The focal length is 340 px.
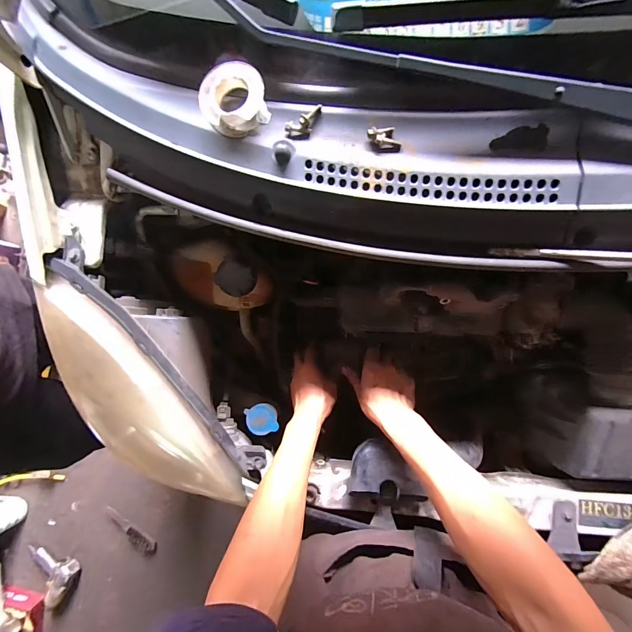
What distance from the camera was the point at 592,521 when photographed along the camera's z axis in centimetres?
50.7

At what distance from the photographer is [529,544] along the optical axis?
305 millimetres

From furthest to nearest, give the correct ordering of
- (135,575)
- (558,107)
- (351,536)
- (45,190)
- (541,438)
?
(135,575)
(541,438)
(351,536)
(45,190)
(558,107)

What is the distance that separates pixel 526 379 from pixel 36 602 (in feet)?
6.760

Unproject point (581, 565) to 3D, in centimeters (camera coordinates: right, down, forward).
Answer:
(38.9, 36.7, 50.2)

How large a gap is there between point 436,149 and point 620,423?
1.444ft

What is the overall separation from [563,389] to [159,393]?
603mm

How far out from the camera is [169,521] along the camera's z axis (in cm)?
147.7

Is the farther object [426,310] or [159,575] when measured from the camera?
[159,575]

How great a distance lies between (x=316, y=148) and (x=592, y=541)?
25.97 inches

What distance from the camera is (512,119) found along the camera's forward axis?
33.4cm

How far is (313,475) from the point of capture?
53.7cm

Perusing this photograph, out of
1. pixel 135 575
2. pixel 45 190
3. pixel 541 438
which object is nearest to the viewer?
pixel 45 190

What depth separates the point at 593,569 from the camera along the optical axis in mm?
482

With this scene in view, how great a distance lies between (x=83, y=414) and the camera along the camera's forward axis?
1.614 feet

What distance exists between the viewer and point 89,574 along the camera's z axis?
1473 millimetres

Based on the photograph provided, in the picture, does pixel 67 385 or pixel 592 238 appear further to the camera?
pixel 67 385

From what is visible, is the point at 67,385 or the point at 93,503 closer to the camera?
the point at 67,385

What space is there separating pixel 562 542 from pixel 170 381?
2.009 ft

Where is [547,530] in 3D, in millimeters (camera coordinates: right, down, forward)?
(342, 318, 506)

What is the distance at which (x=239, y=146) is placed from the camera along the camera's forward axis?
1.197 feet

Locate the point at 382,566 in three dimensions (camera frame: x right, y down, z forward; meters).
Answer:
(0.079, 0.298, 0.408)

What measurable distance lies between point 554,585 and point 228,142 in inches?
19.70
